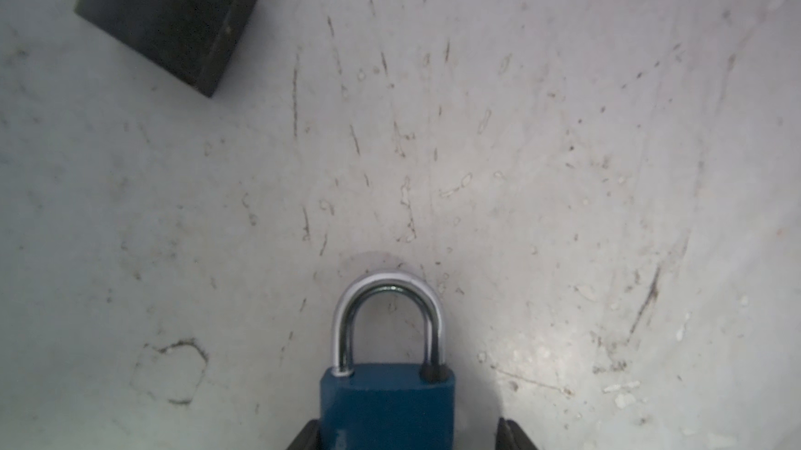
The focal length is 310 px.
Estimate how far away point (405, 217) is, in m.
0.090
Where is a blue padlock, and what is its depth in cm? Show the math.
Position in the image: (387, 404)
Edge pixels: (320, 389), (454, 392)
Span in the image = √((454 - 320)² + (392 - 389)²) = 134 px
Real span ≈ 3.5 cm
Distance from the camera = focal length · real span / span in the image = 310 · 3.5 / 134 = 8.1 cm
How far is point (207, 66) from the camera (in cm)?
7.6
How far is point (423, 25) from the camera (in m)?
0.084
